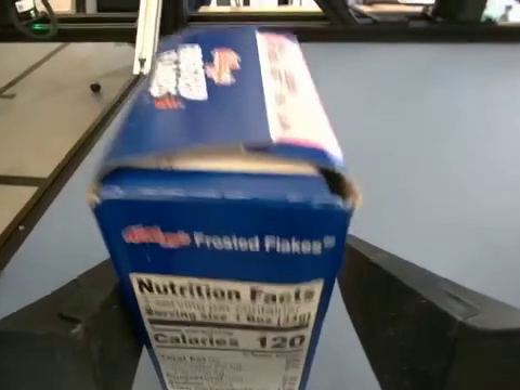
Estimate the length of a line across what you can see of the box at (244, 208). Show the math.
Actual span ≈ 4.3 cm
Edges: (111, 257), (345, 173)
Apparent span = sqrt((345 - 111)^2 + (257 - 173)^2) = 249 px
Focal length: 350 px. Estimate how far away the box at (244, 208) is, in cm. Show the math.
Distance from the camera = focal length * actual span / apparent span = 350 * 4.3 / 249 = 6.0 cm
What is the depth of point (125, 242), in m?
0.061
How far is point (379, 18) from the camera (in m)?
0.433
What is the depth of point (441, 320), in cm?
6.2
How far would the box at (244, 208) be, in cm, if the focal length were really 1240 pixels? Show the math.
Distance from the camera = focal length * actual span / apparent span = 1240 * 4.3 / 249 = 21.4 cm
